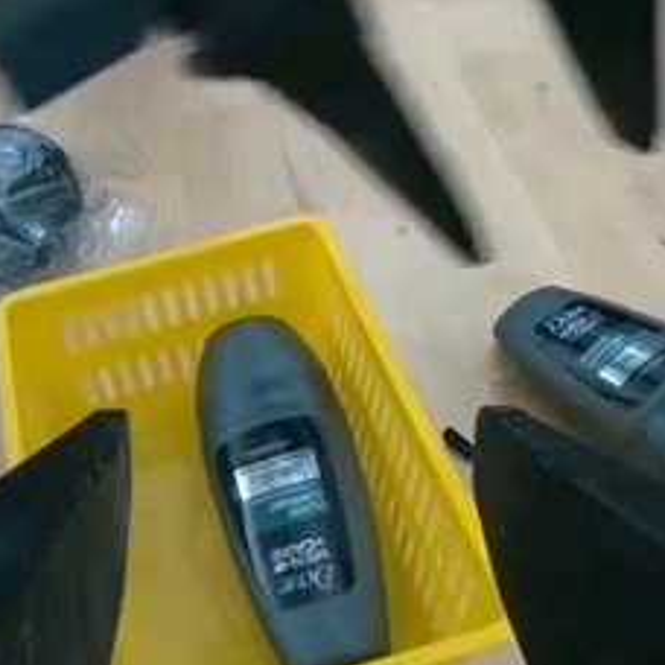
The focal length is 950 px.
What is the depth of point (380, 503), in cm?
28.2
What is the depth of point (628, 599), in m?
0.074
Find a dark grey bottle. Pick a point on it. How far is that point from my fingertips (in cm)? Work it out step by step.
Where the fingertips would meet: at (303, 449), depth: about 10.9 cm
Dark grey bottle: at (272, 424), depth: about 28.1 cm
Ahead = object depth - fingertip depth = 28.1 - 10.9 = 17.2 cm
Right of the fingertips: about 0.8 cm
Down from the fingertips: about 2.2 cm
Distance = sqrt(ahead^2 + right^2 + down^2) = sqrt(17.2^2 + 0.8^2 + 2.2^2) = 17.4 cm
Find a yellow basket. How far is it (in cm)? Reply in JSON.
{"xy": [103, 333], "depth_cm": 32.0}
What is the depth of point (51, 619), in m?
0.072
